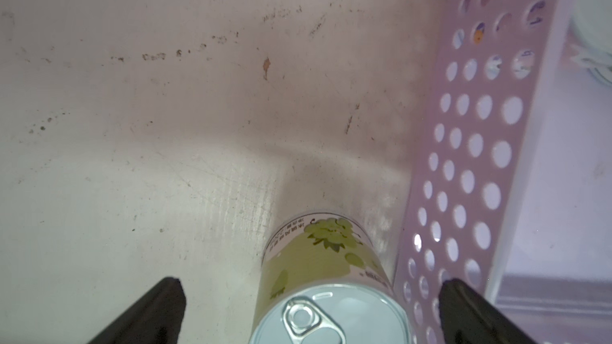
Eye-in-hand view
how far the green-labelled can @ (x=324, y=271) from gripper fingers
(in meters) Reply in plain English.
The distance from the fingertips to the green-labelled can @ (x=324, y=271) is 0.022 m.
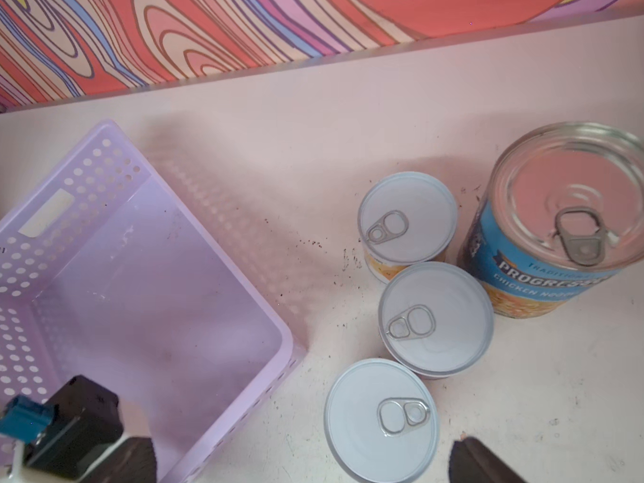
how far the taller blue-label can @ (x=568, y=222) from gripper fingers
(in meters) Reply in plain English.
The distance from the fingertips to the taller blue-label can @ (x=568, y=222) is 0.185 m.
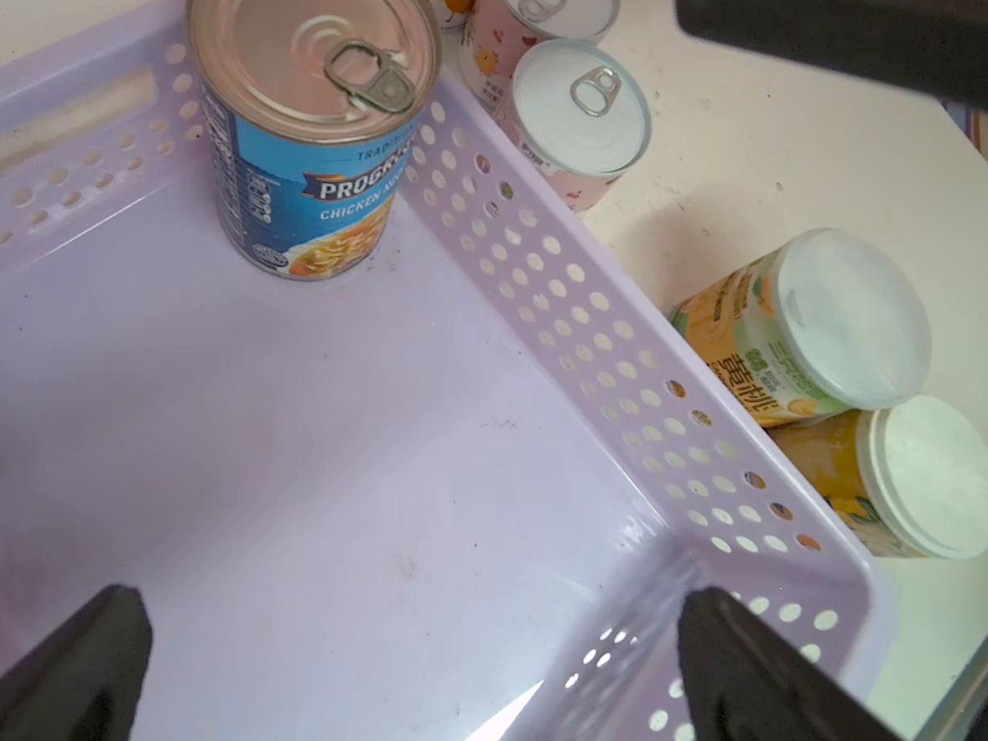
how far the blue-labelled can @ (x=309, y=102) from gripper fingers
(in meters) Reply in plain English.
The distance from the fingertips to the blue-labelled can @ (x=309, y=102) is 0.145 m.
